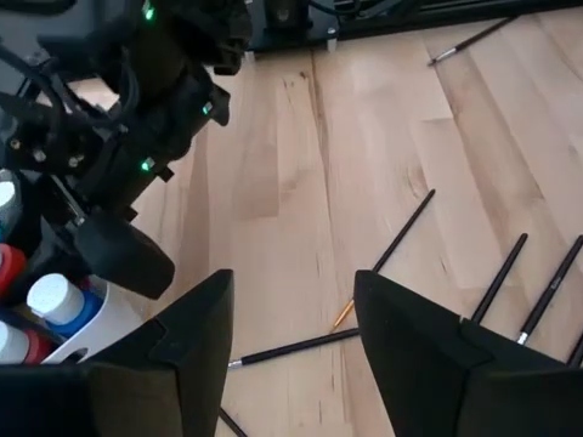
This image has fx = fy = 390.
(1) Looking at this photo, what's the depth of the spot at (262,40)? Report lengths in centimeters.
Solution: 50.3 cm
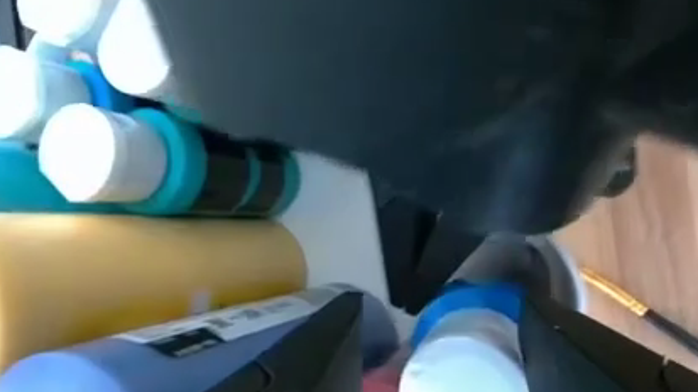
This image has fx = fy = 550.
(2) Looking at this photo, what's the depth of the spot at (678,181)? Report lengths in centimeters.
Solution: 18.2 cm
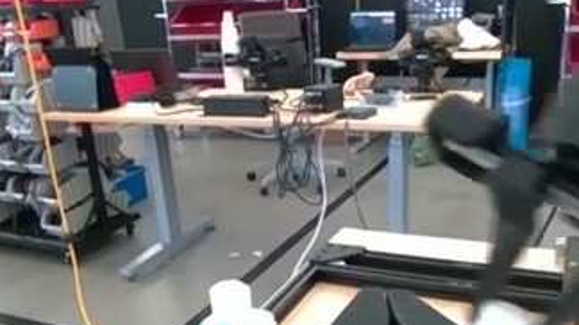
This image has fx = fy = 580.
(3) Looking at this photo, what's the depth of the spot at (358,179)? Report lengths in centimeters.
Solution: 384.1 cm
